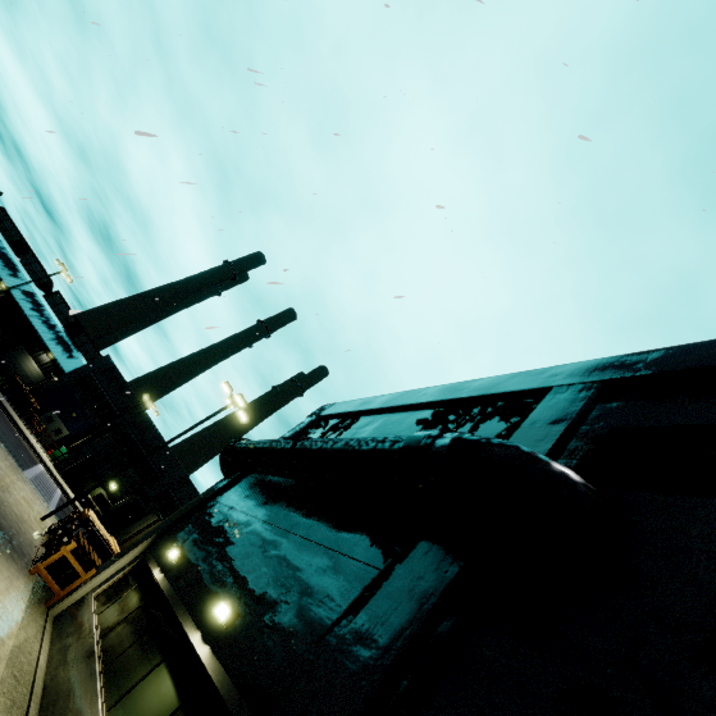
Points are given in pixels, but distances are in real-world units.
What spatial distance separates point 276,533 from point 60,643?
5.72 metres

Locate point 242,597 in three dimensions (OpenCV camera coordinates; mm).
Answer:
(-2058, 4321, 7138)

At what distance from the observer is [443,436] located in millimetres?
6064

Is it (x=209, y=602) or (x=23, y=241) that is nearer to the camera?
(x=209, y=602)

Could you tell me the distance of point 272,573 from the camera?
742cm

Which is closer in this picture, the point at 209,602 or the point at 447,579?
the point at 447,579

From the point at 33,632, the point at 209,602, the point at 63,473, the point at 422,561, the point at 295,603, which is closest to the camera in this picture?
the point at 422,561

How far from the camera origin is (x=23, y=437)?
3244 centimetres

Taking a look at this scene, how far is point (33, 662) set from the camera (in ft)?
26.9

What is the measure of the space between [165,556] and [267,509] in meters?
3.29

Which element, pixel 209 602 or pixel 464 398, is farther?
pixel 464 398

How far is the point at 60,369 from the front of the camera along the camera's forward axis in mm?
50943

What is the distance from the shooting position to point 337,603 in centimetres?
576

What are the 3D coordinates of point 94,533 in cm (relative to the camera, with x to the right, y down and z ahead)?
(-2224, 1492, 3373)

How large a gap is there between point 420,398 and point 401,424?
992 mm

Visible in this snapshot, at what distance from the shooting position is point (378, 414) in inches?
525

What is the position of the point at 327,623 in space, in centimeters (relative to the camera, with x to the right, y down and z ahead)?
(-42, 368, 549)

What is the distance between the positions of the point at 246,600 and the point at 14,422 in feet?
118

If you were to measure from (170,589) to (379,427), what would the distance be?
6594 mm

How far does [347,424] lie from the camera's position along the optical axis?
13963 millimetres

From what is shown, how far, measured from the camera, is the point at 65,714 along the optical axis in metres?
6.47

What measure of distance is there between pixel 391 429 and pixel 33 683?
9.18m

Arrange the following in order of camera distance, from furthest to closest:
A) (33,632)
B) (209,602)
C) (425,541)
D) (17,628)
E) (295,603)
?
1. (33,632)
2. (17,628)
3. (209,602)
4. (295,603)
5. (425,541)
